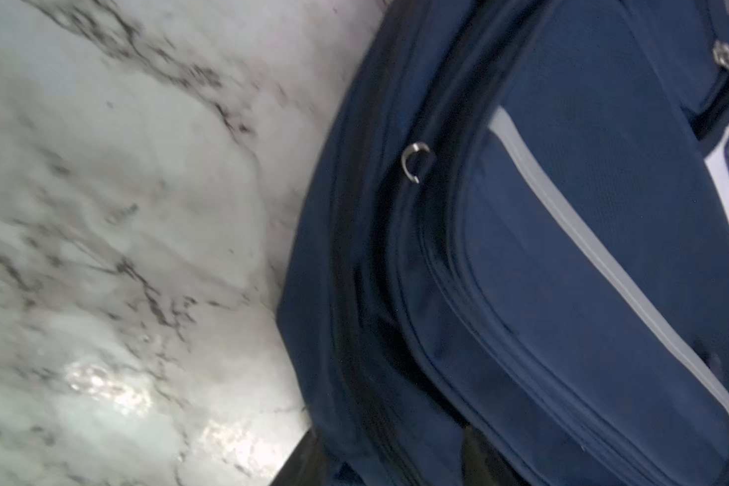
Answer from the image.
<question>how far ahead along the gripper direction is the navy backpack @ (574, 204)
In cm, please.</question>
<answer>Roughly 6.1 centimeters ahead of the tips.</answer>
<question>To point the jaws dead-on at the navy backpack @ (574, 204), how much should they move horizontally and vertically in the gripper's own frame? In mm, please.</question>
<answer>Move the gripper 74 millimeters right and 45 millimeters up.</answer>
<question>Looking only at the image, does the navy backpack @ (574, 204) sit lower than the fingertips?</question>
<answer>No.</answer>
